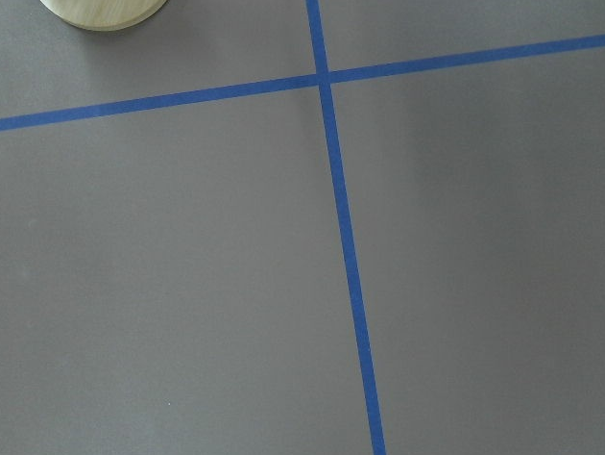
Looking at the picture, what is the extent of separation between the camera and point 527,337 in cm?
36.3

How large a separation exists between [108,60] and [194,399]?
28.6cm

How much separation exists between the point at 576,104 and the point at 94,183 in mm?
403

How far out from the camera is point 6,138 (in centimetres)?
36.6

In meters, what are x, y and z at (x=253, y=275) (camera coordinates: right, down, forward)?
(-0.040, 0.039, 0.363)

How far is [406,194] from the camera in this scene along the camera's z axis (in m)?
0.367

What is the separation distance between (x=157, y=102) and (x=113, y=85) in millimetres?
39

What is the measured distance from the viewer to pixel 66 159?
0.366 metres

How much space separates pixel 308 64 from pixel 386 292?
0.650 feet

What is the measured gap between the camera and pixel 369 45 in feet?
1.221

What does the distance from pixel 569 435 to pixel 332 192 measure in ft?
0.905

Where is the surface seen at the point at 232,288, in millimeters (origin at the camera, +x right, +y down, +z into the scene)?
(-57, 49, 363)

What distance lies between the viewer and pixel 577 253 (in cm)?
36.6

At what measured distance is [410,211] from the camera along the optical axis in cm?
36.7

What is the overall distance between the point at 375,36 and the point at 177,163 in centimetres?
19.4

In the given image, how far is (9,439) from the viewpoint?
1.167 ft

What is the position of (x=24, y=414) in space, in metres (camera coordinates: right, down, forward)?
(-0.225, 0.151, 0.357)

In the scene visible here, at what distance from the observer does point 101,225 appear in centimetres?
36.4
